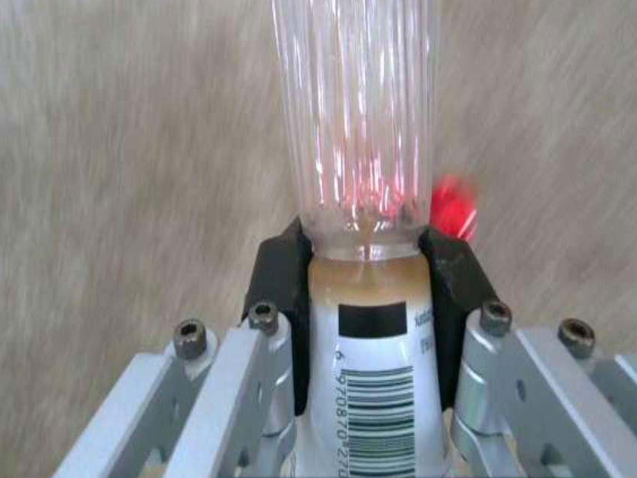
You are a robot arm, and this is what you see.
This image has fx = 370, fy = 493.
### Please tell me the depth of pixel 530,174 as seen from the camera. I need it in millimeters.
around 313 mm

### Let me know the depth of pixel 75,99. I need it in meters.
around 0.394 m

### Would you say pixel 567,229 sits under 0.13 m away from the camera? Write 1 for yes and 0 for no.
0

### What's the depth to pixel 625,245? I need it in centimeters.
around 29.1 cm

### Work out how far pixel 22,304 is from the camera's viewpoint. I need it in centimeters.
around 35.1 cm

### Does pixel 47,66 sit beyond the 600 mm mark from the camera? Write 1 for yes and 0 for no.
0

